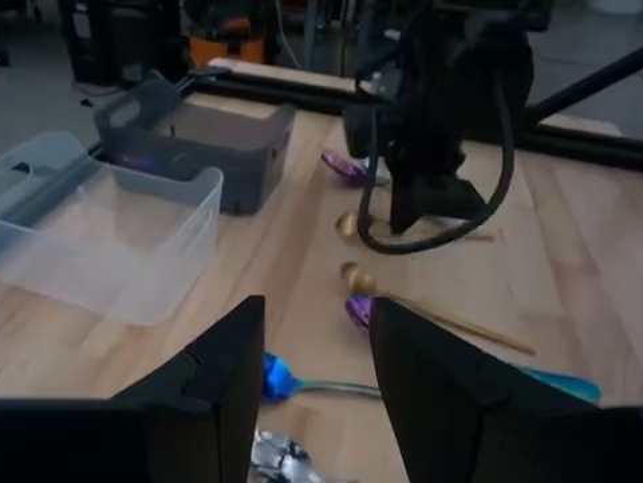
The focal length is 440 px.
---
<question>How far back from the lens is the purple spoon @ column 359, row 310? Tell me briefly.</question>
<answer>Roughly 0.348m.</answer>
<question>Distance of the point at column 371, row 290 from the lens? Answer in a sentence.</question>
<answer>The depth is 0.398m.</answer>
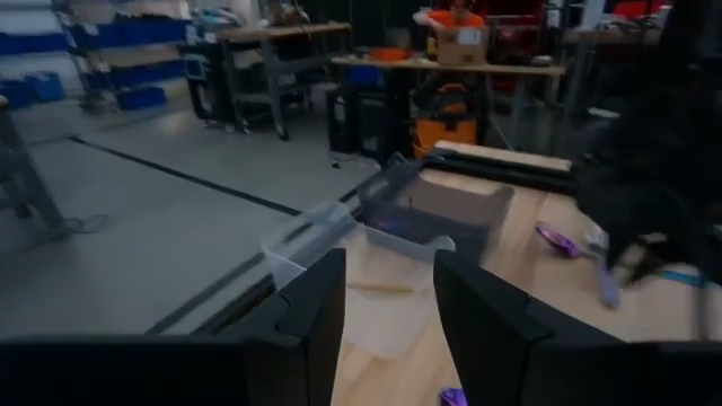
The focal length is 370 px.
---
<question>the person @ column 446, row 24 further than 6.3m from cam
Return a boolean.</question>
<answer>false</answer>
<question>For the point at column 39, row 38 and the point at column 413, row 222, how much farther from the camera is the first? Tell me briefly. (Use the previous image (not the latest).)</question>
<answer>Just about 2.912m.</answer>
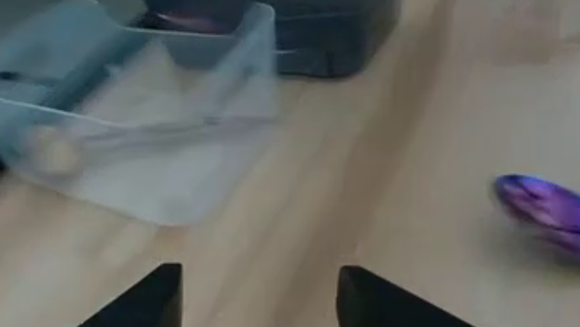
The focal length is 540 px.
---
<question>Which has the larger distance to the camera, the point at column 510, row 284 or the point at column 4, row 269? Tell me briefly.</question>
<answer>Probably the point at column 4, row 269.</answer>
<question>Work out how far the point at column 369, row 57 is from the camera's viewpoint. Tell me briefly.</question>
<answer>0.428m or so.</answer>
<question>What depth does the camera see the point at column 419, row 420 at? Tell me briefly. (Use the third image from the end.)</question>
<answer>About 0.079m.</answer>
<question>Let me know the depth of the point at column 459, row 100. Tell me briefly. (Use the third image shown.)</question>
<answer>Somewhere near 0.379m.</answer>
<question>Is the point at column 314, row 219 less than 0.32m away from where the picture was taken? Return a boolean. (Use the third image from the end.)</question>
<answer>false</answer>
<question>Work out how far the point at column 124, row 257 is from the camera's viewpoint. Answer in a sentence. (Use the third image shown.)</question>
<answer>It's about 0.302m away.</answer>
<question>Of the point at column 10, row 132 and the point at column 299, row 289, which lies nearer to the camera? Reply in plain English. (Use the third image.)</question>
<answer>The point at column 299, row 289, by the look of it.</answer>
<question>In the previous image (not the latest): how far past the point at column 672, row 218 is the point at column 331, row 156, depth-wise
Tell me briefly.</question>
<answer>Estimated 2.997m.</answer>
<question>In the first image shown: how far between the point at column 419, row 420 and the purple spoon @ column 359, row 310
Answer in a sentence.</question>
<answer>The distance is about 0.270m.</answer>
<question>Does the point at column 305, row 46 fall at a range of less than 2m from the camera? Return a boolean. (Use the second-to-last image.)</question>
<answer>false</answer>
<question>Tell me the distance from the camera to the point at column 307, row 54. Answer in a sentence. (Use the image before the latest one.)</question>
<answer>It's about 3.955m away.</answer>
